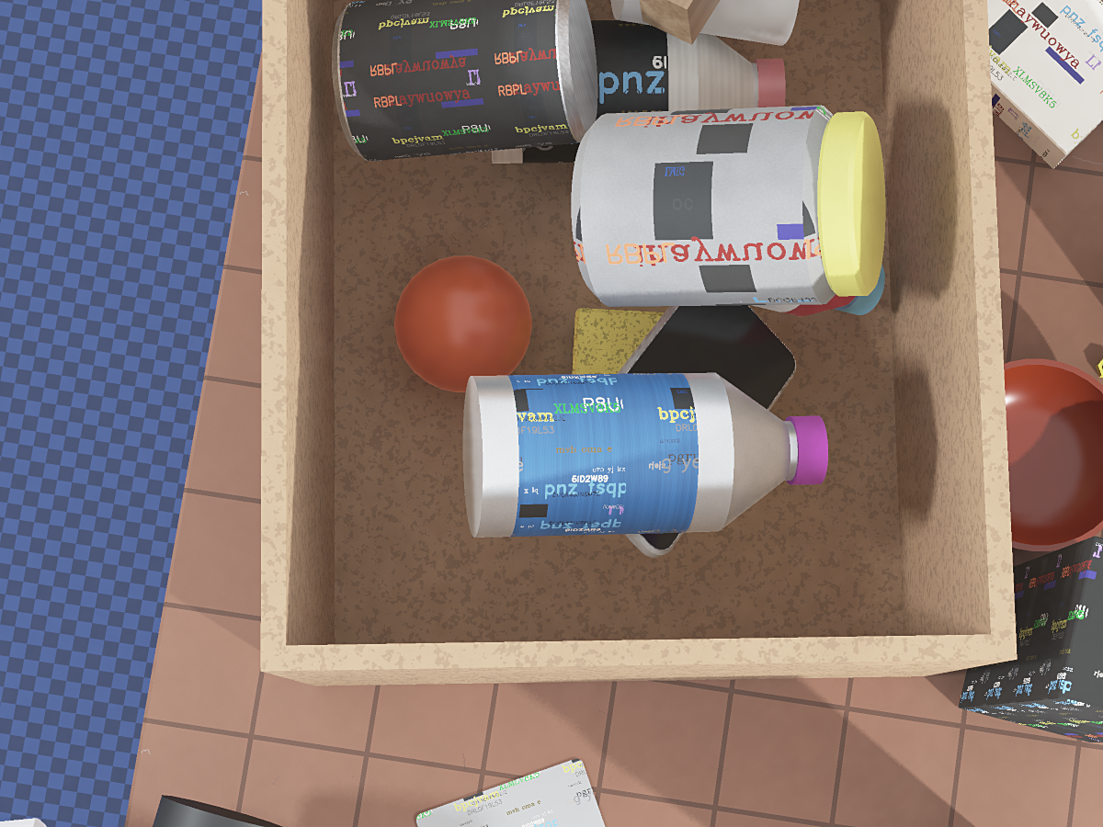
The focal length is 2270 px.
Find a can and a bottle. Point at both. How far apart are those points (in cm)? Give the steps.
Can: at (463, 75), depth ≈ 101.6 cm
Bottle: at (625, 453), depth ≈ 94.4 cm
Difference across the image ≈ 18.2 cm
Depth difference = 101.6 - 94.4 = 7.2 cm
Straight-line distance = √(difference across the image² + depth difference²) = √(18.2² + 7.2²) = 19.6 cm
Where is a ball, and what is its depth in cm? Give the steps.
Position in the image: (462, 322)
Edges: (399, 347), (525, 296)
Size in the image = √((525 - 399)² + (347 - 296)²) = 136 px
Actual size ≈ 6.5 cm
Distance = focal length × actual size / size in the image = 2270 × 6.5 / 136 = 108.5 cm
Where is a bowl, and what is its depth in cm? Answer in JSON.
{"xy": [1053, 454], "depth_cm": 113.2}
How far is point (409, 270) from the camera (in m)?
1.145
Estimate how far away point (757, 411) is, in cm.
97.3
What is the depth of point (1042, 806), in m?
1.111
